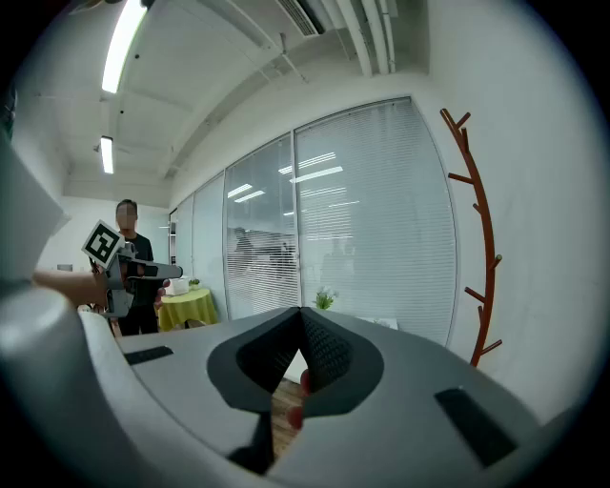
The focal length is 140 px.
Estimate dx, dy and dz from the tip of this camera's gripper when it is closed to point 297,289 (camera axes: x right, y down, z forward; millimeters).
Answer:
(-36, 351, 1029)

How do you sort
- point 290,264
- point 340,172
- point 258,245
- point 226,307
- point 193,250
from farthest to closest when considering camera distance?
point 193,250 > point 226,307 > point 258,245 > point 290,264 > point 340,172

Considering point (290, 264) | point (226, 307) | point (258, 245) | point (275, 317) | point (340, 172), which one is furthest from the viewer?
point (226, 307)

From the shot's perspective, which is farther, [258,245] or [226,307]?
[226,307]

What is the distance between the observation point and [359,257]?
92.9 cm

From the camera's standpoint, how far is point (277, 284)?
4.080ft

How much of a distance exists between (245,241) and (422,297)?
1600mm

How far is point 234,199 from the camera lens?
1602 millimetres

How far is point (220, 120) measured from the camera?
6.644ft

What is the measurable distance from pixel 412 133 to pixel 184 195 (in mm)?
3821

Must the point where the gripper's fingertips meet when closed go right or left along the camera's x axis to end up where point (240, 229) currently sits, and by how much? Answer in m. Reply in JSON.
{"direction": "left", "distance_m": 0.685}

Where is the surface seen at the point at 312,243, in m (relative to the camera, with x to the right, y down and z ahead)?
(0.070, 0.029, 1.104)

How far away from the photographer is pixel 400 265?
79.9 centimetres

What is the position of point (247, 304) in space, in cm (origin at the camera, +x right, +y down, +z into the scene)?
(-61.5, 71.5, 145.0)

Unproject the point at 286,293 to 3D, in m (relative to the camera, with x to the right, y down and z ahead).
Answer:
(-0.145, 0.462, 1.197)

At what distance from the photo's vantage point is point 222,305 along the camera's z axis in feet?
5.54

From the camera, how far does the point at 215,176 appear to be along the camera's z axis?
1891 millimetres

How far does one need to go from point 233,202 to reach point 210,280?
1201 mm

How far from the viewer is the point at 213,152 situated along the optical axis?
197.0 cm

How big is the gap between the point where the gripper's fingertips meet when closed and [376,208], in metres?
0.96

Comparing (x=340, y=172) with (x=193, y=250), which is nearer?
(x=340, y=172)

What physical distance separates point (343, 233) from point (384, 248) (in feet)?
0.96

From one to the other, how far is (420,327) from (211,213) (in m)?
2.62

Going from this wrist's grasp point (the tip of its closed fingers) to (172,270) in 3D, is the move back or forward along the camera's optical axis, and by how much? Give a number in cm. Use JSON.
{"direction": "forward", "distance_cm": 12.3}

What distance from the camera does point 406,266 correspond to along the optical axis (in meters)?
0.78

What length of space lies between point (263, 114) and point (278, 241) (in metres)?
1.63

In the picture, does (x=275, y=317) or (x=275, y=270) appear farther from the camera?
(x=275, y=270)
